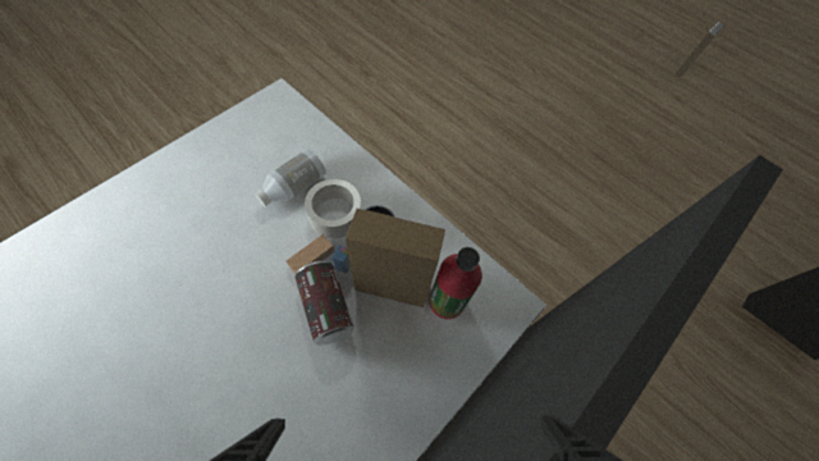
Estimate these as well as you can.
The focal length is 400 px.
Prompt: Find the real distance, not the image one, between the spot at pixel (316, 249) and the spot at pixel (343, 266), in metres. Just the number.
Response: 0.060

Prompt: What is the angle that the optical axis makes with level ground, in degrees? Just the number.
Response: 63

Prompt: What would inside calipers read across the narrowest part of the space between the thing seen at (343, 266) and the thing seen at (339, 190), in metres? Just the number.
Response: 0.039

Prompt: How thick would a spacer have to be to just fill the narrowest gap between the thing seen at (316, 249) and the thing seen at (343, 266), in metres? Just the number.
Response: 0.017

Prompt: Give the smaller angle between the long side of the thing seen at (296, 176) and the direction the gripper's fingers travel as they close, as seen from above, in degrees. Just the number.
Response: 44

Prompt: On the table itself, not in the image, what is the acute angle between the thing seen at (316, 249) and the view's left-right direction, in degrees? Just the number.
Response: 43

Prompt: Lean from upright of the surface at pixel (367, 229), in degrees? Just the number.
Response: 90

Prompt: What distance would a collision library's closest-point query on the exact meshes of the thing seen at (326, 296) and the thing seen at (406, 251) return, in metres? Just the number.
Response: 0.022

